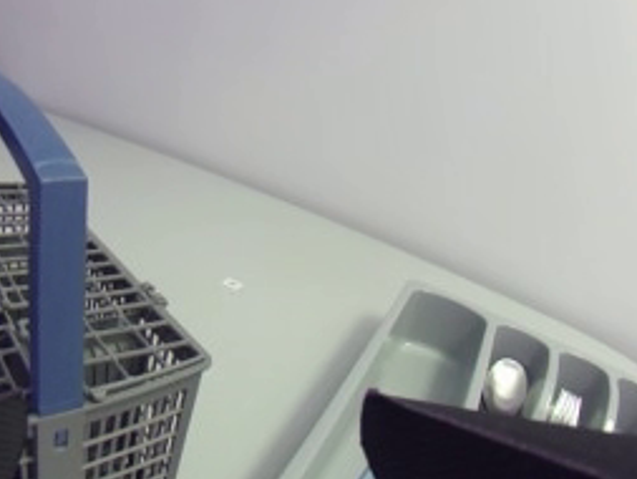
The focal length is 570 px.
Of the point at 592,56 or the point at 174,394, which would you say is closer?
the point at 174,394

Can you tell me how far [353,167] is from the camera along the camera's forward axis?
0.777 m

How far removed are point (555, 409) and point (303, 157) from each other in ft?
1.601

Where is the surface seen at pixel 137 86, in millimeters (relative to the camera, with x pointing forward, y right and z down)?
(883, -290, -253)

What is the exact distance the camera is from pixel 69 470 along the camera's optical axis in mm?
198

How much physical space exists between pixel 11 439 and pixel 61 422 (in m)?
0.111

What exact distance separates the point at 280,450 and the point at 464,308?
0.228 metres

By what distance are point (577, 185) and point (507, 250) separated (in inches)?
5.00

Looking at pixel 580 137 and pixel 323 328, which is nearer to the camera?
pixel 323 328

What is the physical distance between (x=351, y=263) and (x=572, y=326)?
31.6 centimetres

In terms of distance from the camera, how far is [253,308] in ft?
1.726

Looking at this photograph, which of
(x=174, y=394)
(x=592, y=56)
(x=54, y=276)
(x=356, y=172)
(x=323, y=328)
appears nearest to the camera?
(x=54, y=276)

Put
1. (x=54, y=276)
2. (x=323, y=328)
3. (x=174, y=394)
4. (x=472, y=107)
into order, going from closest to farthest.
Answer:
(x=54, y=276)
(x=174, y=394)
(x=323, y=328)
(x=472, y=107)

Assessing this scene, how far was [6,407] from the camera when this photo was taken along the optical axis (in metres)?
0.081

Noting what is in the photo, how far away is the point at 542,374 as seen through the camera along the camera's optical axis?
18.28 inches

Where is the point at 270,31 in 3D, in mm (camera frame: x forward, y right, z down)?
(768, -59, -292)

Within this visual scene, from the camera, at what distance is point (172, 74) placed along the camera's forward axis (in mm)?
849

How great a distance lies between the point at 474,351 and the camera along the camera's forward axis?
475 millimetres

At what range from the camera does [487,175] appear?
70.8 cm

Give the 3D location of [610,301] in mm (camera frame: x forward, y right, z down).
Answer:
(677, 386, 75)

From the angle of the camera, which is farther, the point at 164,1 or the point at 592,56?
the point at 164,1

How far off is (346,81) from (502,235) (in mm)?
286

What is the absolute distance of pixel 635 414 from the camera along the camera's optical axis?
46.4 cm
